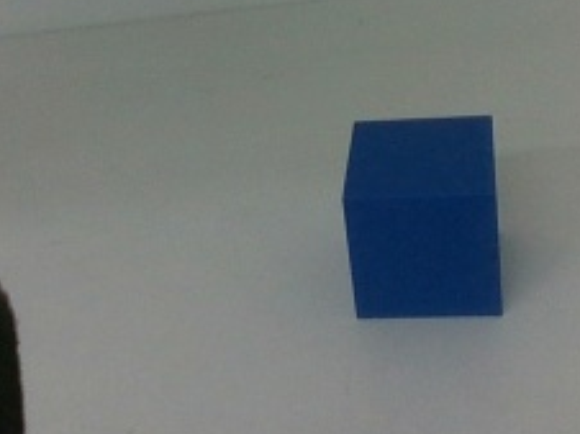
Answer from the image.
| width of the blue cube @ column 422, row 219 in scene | 5 centimetres |
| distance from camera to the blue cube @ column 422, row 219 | 37 centimetres |
